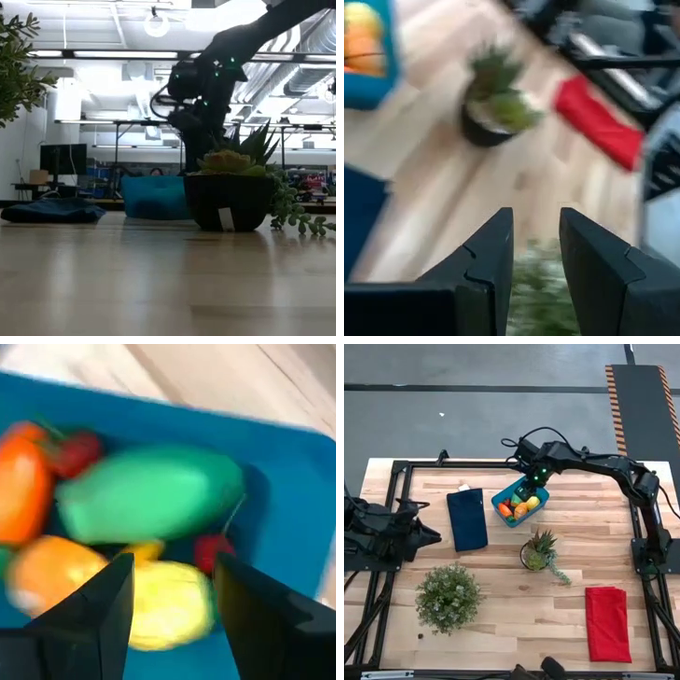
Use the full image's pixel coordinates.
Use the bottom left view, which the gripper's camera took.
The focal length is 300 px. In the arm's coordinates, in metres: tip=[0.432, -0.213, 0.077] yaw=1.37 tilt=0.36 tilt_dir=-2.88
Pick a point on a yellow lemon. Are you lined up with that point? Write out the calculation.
Yellow lemon: at (165, 607)
Where the gripper would land: (186, 542)
Gap right in the picture: about -0.009 m
Gap up in the picture: about -0.028 m
Picture right, in the arm's axes = (cos(yaw), sin(yaw)) = (cos(1.37), sin(1.37)) = (0.199, 0.980)
Picture up, in the arm's axes = (-sin(yaw), cos(yaw)) = (-0.980, 0.199)
Move = gap right * picture right + gap up * picture up = -0.009 * (0.199, 0.980) + (-0.028) * (-0.980, 0.199) = (0.026, -0.014) m
New position = tip + move = (0.432, -0.213) + (0.026, -0.014) = (0.458, -0.227) m
Distance to move = sqrt(0.026^2 + (-0.014)^2) = 0.030 m
Lined up (within 0.02 m)? 0.030 >= 0.02, so no
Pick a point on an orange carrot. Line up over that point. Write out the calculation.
Orange carrot: at (9, 488)
Where the gripper would land: (186, 542)
Gap right in the picture: about -0.095 m
Gap up in the picture: about 0.029 m
Picture right, in the arm's axes = (cos(yaw), sin(yaw)) = (cos(1.37), sin(1.37)) = (0.199, 0.980)
Picture up, in the arm's axes = (-sin(yaw), cos(yaw)) = (-0.980, 0.199)
Move = gap right * picture right + gap up * picture up = -0.095 * (0.199, 0.980) + 0.029 * (-0.980, 0.199) = (-0.047, -0.087) m
New position = tip + move = (0.432, -0.213) + (-0.047, -0.087) = (0.385, -0.300) m
Distance to move = sqrt((-0.047)^2 + (-0.087)^2) = 0.099 m
Lined up before moving (within 0.02 m)? 0.099 >= 0.02, so no
